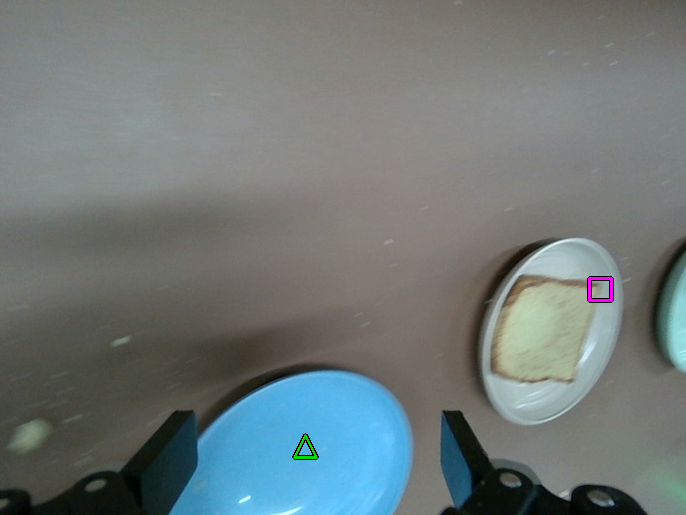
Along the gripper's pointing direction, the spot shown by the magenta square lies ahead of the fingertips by 30 centimeters.
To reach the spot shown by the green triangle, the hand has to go left.
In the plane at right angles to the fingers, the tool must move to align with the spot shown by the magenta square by 29 centimeters to the right and 0 centimeters up.
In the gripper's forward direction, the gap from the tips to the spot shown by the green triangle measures 17 centimeters.
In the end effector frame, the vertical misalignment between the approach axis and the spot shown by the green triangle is 11 centimeters down.
